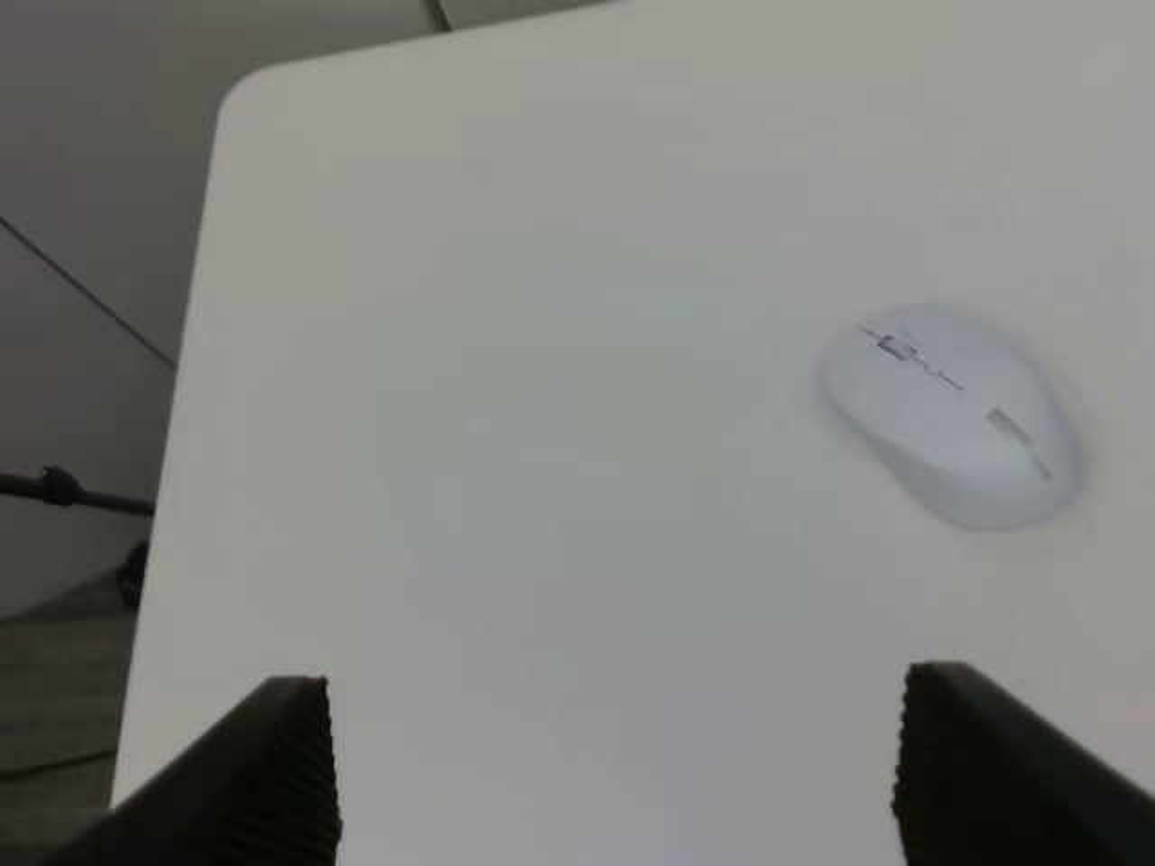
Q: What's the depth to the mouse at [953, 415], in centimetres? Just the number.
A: 39.6
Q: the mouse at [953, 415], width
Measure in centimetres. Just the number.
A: 6.5
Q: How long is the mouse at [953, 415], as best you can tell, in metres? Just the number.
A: 0.101
